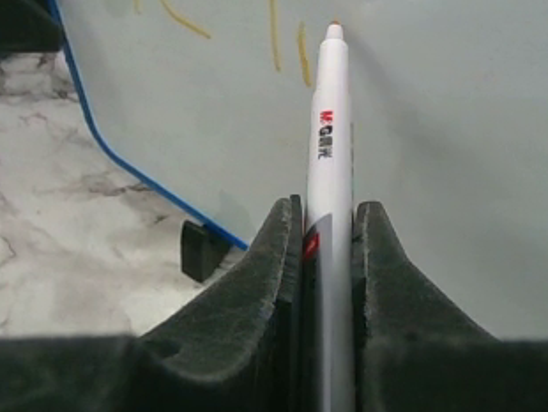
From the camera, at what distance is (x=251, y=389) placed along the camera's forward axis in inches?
2.66

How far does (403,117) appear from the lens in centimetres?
21.6

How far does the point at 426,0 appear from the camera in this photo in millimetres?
181

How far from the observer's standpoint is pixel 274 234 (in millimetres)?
126

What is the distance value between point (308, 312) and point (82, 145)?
0.321m

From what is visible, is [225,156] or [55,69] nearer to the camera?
[225,156]

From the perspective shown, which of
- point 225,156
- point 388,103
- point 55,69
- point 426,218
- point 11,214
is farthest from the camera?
point 55,69

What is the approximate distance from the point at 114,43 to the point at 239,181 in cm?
7.8

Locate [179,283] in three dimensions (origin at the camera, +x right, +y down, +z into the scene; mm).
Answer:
(-45, 37, 356)

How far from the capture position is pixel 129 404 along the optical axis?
45mm

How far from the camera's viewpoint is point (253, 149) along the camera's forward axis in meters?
0.283

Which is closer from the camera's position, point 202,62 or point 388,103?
point 388,103

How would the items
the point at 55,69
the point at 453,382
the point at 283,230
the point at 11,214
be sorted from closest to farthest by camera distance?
the point at 453,382 < the point at 283,230 < the point at 11,214 < the point at 55,69

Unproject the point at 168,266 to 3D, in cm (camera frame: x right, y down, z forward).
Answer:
(-5.1, 2.9, 36.1)

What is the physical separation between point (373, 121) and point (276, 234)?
0.363 feet

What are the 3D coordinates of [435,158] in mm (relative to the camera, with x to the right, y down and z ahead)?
(52, -15, 219)

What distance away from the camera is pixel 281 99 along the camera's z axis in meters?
0.250

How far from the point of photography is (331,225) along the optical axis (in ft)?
0.437

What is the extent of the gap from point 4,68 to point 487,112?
0.349m

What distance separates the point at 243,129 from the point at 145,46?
0.051 m

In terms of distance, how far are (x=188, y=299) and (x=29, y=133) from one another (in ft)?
0.497

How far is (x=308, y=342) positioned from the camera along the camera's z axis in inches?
4.37

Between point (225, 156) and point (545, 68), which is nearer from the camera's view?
point (545, 68)
